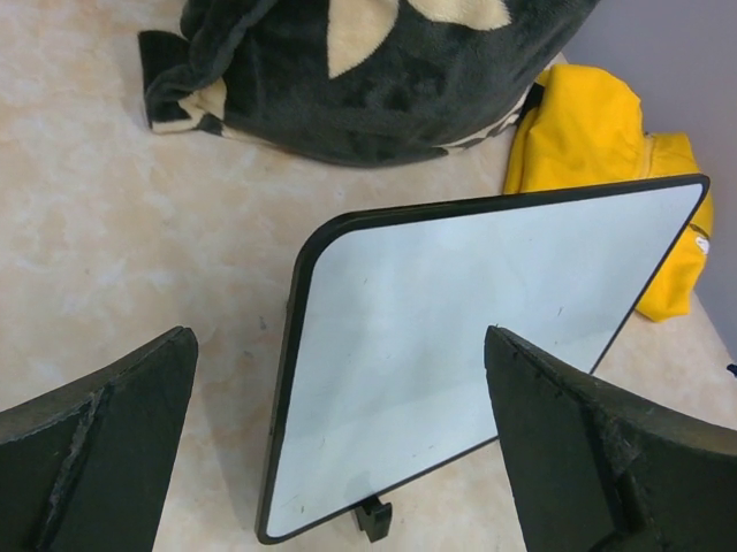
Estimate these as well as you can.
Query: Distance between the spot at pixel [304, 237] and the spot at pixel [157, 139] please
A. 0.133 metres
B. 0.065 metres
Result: A. 0.133 metres
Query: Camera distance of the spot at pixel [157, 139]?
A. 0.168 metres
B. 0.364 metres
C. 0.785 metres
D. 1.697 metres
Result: B. 0.364 metres
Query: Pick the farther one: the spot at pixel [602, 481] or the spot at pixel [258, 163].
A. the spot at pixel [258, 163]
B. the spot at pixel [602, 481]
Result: A. the spot at pixel [258, 163]
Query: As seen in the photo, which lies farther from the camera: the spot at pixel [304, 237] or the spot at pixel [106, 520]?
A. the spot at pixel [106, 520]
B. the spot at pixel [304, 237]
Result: B. the spot at pixel [304, 237]
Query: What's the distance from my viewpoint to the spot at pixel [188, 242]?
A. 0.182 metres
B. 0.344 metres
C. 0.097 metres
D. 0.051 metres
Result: B. 0.344 metres
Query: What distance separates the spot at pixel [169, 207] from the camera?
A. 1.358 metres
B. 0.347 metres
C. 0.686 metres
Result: B. 0.347 metres
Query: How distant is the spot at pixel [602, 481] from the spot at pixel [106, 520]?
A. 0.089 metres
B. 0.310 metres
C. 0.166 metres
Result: A. 0.089 metres
